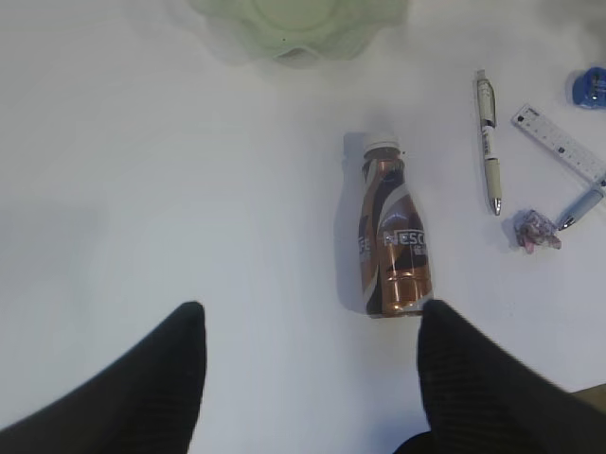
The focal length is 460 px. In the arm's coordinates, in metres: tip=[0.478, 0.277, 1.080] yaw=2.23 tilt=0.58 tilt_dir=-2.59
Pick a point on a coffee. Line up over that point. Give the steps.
Coffee: pixel (388, 237)
Where the gripper would land: (282, 317)
Offset right in the image ≈ 0.085 m
Offset up in the image ≈ 0.066 m
Image right, in the arm's axes = (cos(yaw), sin(yaw)) = (cos(2.23), sin(2.23)) = (-0.612, 0.790)
Image up, in the arm's axes = (-sin(yaw), cos(yaw)) = (-0.790, -0.612)
Move = offset right × image right + offset up × image up = 0.085 × (-0.612, 0.790) + 0.066 × (-0.790, -0.612) = (-0.104, 0.027) m
New position = tip + move = (0.478, 0.277) + (-0.104, 0.027) = (0.374, 0.304) m
Distance to move = √((-0.104)² + 0.027²) = 0.107 m
Already lined up (within 0.02 m)? 0.107 ≥ 0.02, so no
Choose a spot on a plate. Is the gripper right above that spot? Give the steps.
Plate: pixel (303, 23)
Where the gripper would land: (282, 317)
Offset right in the image ≈ 0.015 m
Offset up in the image ≈ 0.294 m
Image right, in the arm's axes = (cos(yaw), sin(yaw)) = (cos(2.23), sin(2.23)) = (-0.612, 0.790)
Image up, in the arm's axes = (-sin(yaw), cos(yaw)) = (-0.790, -0.612)
Move = offset right × image right + offset up × image up = 0.015 × (-0.612, 0.790) + 0.294 × (-0.790, -0.612) = (-0.241, -0.168) m
New position = tip + move = (0.478, 0.277) + (-0.241, -0.168) = (0.237, 0.109) m
Distance to move = √((-0.241)² + (-0.168)²) = 0.294 m
Lined up (within 0.02 m)? 0.294 ≥ 0.02, so no
